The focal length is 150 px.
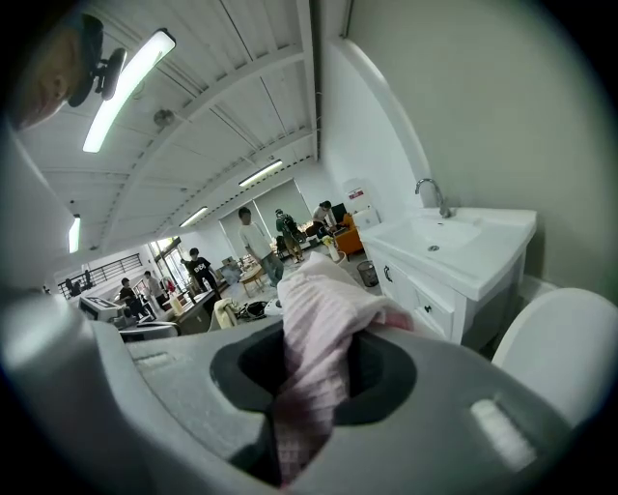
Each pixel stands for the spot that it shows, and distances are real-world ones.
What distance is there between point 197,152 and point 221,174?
3.944 feet

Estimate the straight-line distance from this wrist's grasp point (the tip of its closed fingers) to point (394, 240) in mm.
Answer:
994

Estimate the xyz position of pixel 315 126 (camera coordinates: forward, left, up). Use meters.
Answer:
(2.547, -0.063, 2.411)

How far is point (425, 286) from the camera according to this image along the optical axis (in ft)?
1.685

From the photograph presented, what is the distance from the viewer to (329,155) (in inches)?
123.88

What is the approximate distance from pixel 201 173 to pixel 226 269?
375.2 centimetres

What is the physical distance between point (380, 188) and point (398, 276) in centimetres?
116.8

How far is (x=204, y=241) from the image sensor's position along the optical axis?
17.131ft

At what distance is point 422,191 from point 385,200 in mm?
650

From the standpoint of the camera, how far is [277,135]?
270.0 cm

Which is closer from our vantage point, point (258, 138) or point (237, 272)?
point (258, 138)

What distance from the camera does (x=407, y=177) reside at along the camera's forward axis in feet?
3.329

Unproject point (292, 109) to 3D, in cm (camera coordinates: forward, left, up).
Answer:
(205.2, 35.8, 236.9)

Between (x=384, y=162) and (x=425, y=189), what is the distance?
498 millimetres

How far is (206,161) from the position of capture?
7.585 ft

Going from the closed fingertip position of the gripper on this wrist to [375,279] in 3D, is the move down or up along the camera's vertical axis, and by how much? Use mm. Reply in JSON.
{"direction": "down", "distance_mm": 421}

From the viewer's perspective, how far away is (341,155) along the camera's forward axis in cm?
237.5

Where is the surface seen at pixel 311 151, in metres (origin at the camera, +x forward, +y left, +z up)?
(4.274, 0.026, 2.964)

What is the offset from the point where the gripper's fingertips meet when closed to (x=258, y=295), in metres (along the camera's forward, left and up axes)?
(3.133, 1.272, -1.191)

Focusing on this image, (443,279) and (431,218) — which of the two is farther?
(431,218)

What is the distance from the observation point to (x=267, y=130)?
2367 mm

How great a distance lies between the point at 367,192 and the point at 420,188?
3.464 feet

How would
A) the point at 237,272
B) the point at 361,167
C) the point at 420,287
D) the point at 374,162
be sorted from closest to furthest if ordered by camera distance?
1. the point at 420,287
2. the point at 374,162
3. the point at 361,167
4. the point at 237,272

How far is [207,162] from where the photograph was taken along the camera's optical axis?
7.707ft

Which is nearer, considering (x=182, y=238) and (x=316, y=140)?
(x=316, y=140)

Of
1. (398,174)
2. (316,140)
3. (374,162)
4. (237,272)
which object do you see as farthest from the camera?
(237,272)

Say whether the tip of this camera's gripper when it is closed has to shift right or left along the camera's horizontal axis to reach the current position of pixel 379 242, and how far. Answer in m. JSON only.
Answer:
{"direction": "right", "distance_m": 0.420}
